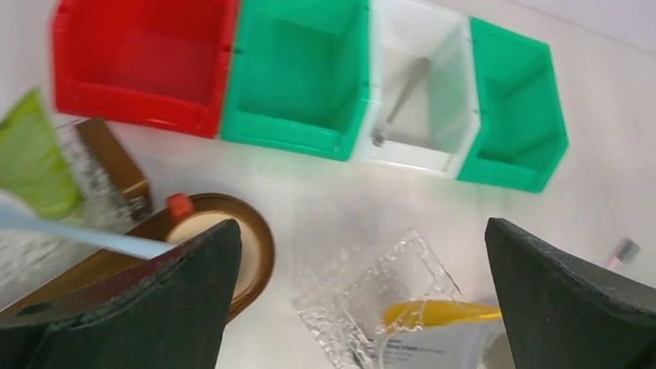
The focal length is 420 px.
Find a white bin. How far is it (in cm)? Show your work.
Pixel: (421, 33)
Edges: (414, 167), (430, 5)
Apparent size = sqrt((430 - 414)**2 + (167 - 5)**2) = 163 px
Real size ~ 17.9 cm
Distance from the camera = focal length * real size / apparent size = 420 * 17.9 / 163 = 46.1 cm
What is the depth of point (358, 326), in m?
0.369
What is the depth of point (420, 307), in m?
0.323
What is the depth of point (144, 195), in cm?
28.7
